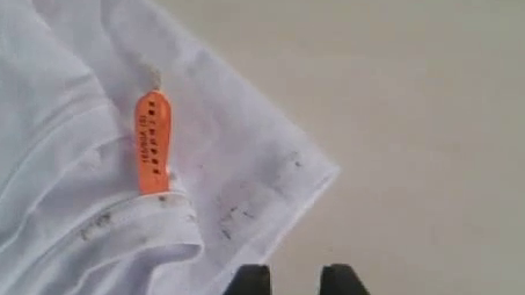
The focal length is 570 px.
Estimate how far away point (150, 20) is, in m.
0.32
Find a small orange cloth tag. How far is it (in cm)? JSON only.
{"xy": [153, 141], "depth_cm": 29.3}
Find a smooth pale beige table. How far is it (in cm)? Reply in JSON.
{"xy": [481, 66], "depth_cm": 30.3}
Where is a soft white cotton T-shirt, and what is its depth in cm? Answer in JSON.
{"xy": [53, 242], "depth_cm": 27.3}
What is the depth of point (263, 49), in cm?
31.3
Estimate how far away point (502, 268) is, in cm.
28.9
